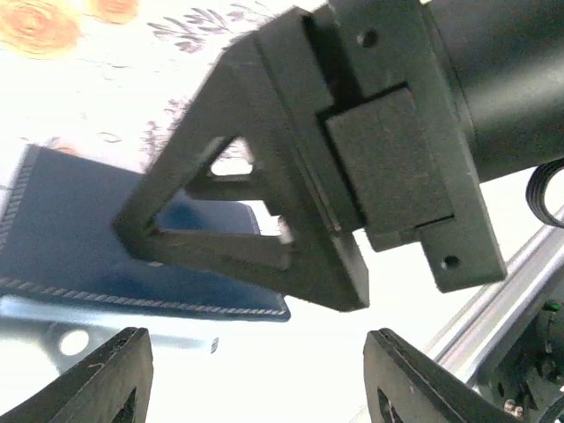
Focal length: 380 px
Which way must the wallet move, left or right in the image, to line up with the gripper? Right
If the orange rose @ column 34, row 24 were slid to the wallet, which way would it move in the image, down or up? Down
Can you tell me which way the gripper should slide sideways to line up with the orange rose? Left
